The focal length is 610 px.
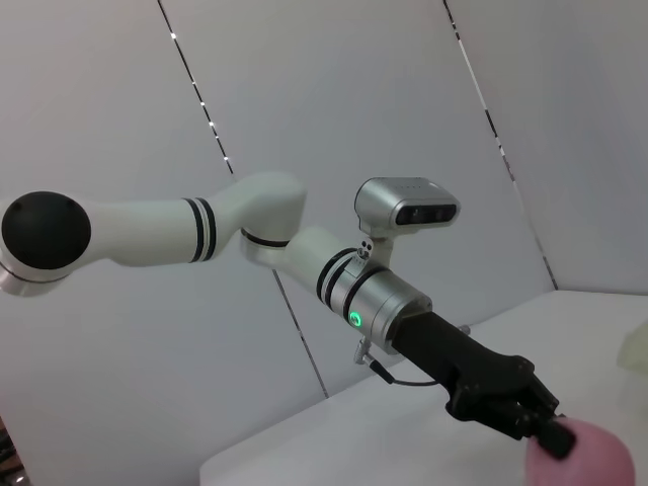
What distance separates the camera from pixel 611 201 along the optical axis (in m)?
0.78

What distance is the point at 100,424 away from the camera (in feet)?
2.70

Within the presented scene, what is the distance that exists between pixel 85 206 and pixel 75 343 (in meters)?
0.42

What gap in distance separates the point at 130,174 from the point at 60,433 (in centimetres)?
35.3

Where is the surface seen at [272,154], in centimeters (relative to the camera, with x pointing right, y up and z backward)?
(-8.4, 13.1, -89.3)

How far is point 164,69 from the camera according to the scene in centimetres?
85.3

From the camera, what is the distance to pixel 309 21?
2.961 ft

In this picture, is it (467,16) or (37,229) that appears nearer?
(37,229)

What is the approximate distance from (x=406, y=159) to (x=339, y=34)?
20.9cm

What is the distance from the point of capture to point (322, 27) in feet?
2.98

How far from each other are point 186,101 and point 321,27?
8.94 inches

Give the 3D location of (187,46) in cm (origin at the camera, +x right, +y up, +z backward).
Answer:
(-20.0, 27.8, -86.4)

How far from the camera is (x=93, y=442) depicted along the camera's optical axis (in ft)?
2.69

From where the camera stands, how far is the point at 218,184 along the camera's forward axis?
872 millimetres

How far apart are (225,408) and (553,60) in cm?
63.7

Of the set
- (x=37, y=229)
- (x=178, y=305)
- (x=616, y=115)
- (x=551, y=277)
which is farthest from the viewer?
(x=551, y=277)

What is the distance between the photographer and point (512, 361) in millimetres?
458

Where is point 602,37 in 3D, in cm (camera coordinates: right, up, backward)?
(30.3, 23.0, -69.0)

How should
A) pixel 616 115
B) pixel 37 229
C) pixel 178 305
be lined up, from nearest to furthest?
1. pixel 37 229
2. pixel 616 115
3. pixel 178 305

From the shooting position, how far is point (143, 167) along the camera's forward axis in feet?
2.77

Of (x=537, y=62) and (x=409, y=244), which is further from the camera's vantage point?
(x=409, y=244)

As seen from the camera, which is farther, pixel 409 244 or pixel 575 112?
pixel 409 244

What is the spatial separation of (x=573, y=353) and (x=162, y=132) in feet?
1.96
